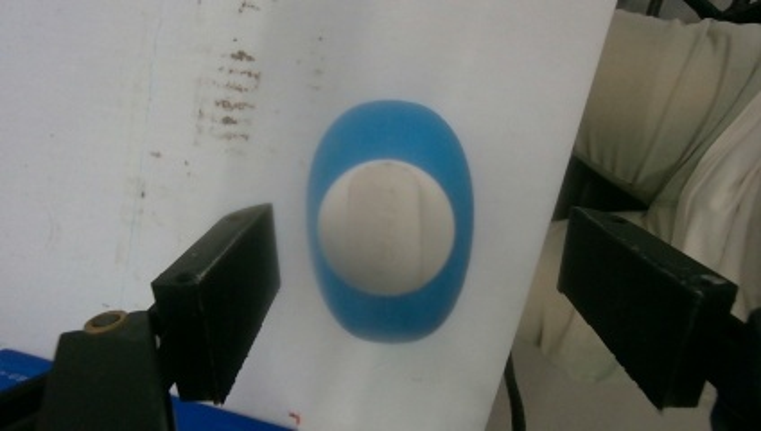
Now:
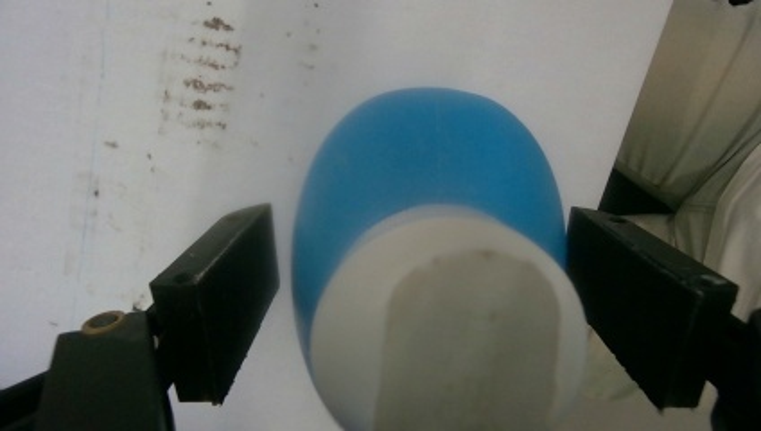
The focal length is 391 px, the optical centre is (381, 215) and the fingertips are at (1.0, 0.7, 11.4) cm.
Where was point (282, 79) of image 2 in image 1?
[294, 98]
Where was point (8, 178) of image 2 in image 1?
[72, 184]
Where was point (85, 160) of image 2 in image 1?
[134, 168]
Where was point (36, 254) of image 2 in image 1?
[93, 246]
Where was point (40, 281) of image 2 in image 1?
[95, 269]
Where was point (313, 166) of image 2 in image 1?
[312, 168]
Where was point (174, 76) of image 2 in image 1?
[207, 98]
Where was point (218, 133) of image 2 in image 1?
[241, 143]
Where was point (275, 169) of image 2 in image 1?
[289, 171]
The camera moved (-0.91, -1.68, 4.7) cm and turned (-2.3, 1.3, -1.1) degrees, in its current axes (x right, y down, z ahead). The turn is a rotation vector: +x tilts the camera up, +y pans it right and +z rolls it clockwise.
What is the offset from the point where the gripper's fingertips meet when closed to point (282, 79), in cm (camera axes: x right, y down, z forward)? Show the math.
Same point in image 1: (294, 98)
Lens distortion: small
Without the rotation = (294, 98) rotated by (2.3, -1.3, 1.1) degrees = (286, 78)
Shift in x = 286 - 282 = 4 px, too small to triangulate
Depth ~ 22.1 cm
Right of the camera = (x - centre x) * depth / focal length = (282 - 381) * 22.1 / 391 = -5.6 cm
Down from the camera = (y - centre y) * depth / focal length = (79 - 215) * 22.1 / 391 = -7.7 cm
From the fingertips = (right, down, depth) - fingertips = (-5.6, -7.7, 22.1) - (1.0, 0.7, 11.4) = (-6.6, -8.4, 10.7) cm
Is that point where the fingertips would close? no
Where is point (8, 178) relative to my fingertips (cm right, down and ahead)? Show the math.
Same point in image 1: (72, 184)
Lens distortion: small
Without the rotation = (72, 184) rotated by (2.3, -1.3, 1.1) degrees = (57, 161)
Shift in x = 57 - 8 = 49 px
Pixels from centre = 57 - 381 = -324 px
Depth = (focal length * move right - pixels from centre * move ahead) / shift = (391 * (-0.91) - (-324) * 4.7) / 49 = (-355.81 - (-1522.8)) / 49 = 1166.99 / 49 = 23.8 cm
Right of the camera ~ -22.9 cm
Down from the camera ~ -2.3 cm
From the fingertips = (right, down, depth) - fingertips = (-22.9, -2.3, 23.8) - (1.0, 0.7, 11.4) = (-23.9, -3.0, 12.4) cm
Is that point where the fingertips would close? no
